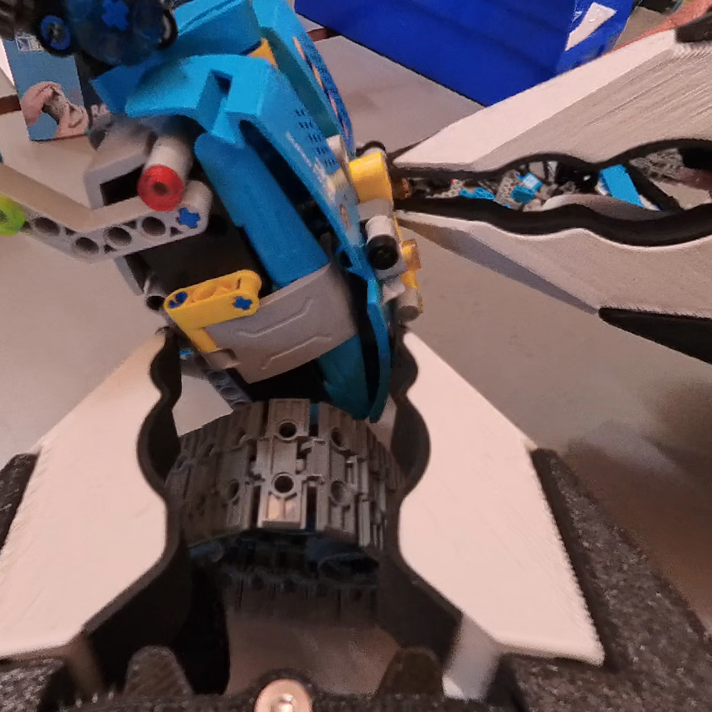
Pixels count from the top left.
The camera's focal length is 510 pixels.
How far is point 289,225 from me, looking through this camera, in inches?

4.3

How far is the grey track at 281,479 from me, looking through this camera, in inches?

5.0

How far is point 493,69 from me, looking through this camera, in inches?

19.1

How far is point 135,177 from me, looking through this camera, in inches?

3.9

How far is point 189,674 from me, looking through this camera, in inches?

6.2

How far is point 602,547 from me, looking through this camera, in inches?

3.1

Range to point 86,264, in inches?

10.1

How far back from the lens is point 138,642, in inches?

2.5

